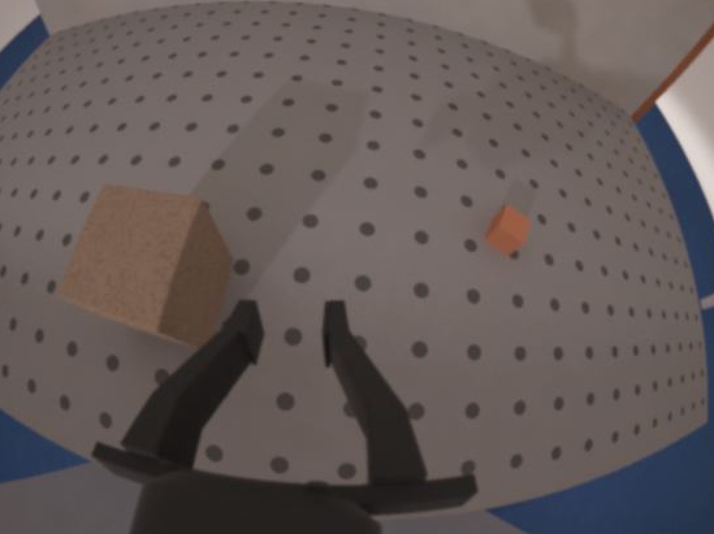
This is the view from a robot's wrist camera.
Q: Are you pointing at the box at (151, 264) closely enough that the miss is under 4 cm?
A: No
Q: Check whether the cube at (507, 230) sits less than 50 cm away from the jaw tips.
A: Yes
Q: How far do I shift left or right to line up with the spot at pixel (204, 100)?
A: Left: 14.1 cm
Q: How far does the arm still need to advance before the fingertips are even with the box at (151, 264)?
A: Around 2.2 cm
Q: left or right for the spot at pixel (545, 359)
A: Right
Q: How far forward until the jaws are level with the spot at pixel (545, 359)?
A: Around 6.2 cm
